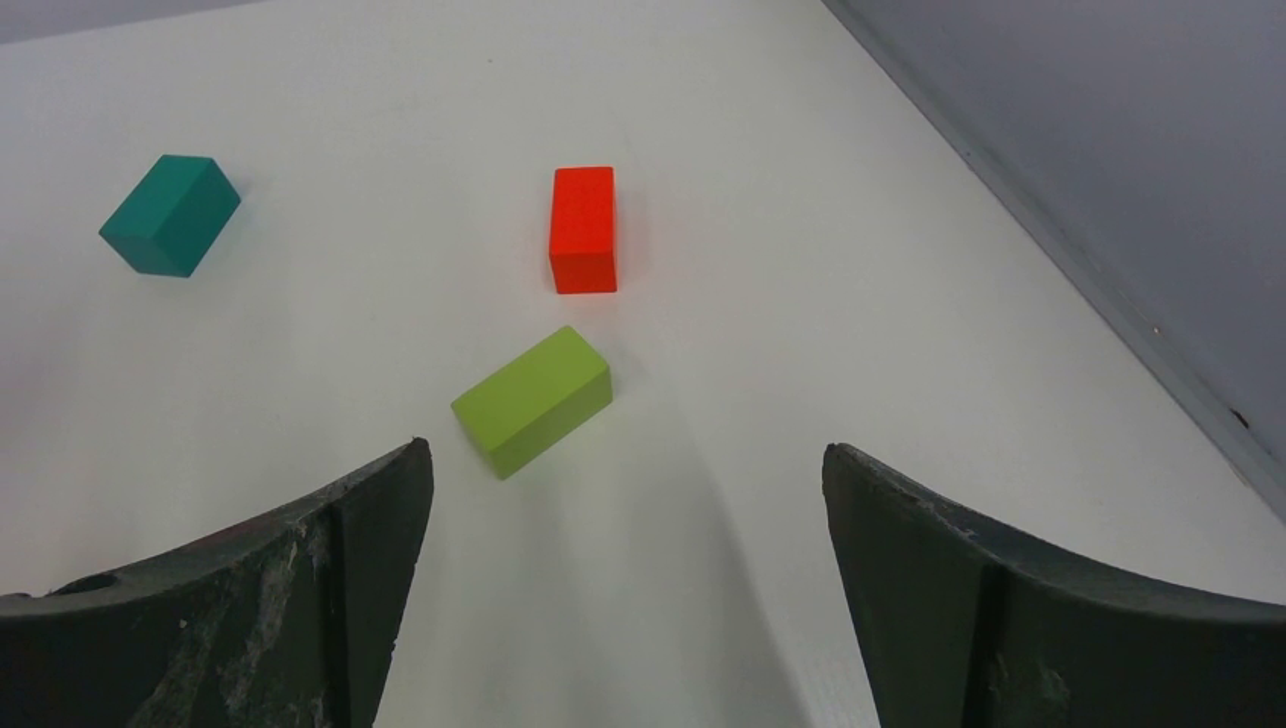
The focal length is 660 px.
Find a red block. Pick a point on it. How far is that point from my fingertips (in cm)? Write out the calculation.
Where the fingertips would meet: pixel (626, 459), depth ≈ 14.9 cm
Red block: pixel (583, 228), depth ≈ 26.0 cm
Forward = object depth - fingertip depth = 26.0 - 14.9 = 11.1 cm
Right of the fingertips ≈ -2.0 cm
Down from the fingertips ≈ -7.6 cm
Total distance = √(forward² + right² + down²) = √(11.1² + (-2.0)² + (-7.6)²) = 13.6 cm
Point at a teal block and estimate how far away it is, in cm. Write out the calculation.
Location: (167, 220)
Edge pixels: (133, 266), (217, 166)
Apparent size = √((217 - 133)² + (266 - 166)²) = 131 px
True size ≈ 5.6 cm
Distance from the camera = focal length · true size / apparent size = 660 · 5.6 / 131 = 28.2 cm
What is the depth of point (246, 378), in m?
0.254
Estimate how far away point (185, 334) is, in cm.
26.7
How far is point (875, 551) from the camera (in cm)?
11.7
